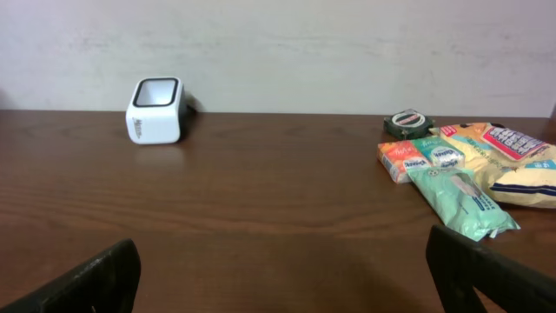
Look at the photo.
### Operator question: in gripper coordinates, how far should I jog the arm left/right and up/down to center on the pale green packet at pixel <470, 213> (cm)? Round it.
21 centimeters to the right, 11 centimeters down

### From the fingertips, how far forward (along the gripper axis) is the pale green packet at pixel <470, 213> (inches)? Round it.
Around 7 inches

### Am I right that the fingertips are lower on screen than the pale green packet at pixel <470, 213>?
Yes

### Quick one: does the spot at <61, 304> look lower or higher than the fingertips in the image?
Lower

